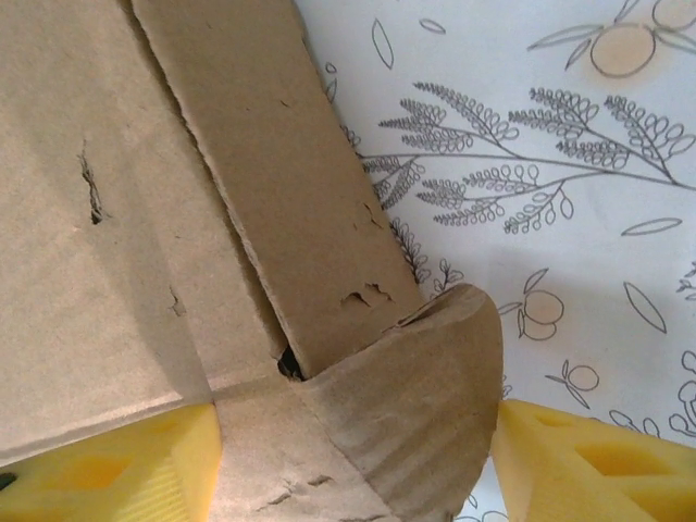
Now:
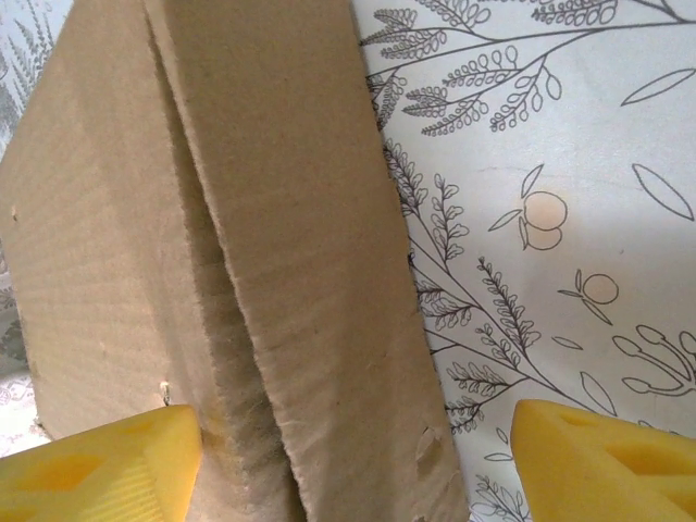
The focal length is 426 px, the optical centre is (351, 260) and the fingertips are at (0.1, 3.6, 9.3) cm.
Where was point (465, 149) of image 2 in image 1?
[476, 242]
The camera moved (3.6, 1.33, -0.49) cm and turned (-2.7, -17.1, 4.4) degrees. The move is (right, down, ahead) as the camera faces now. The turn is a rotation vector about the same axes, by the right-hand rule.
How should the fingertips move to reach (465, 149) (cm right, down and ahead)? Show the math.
In image 1: (476, 242)
Lens distortion: small
With the camera's turn undone = (476, 242) rotated by (2.7, 17.1, -4.4) degrees = (630, 201)
Parallax in x = 630 − 465 = 165 px
Pixels from centre = 630 − 351 = 279 px
Depth = (focal length × move right − pixels from centre × move ahead) ÷ parallax = (426 × 3.6 − 279 × (-0.49)) ÷ 165 = (1533.6 − (-136.71)) ÷ 165 = 1670.31 ÷ 165 = 10.1 cm
Right of the camera = (x − centre x) × depth ÷ focal length = (465 − 351) × 10.1 ÷ 426 = 2.7 cm
Down from the camera = (y − centre y) × depth ÷ focal length = (149 − 260) × 10.1 ÷ 426 = -2.6 cm
From the fingertips = (right, down, depth) − fingertips = (2.7, -2.6, 10.1) − (0.1, 3.6, 9.3) = (2.6, -6.2, 0.8) cm
Between the fingers? no
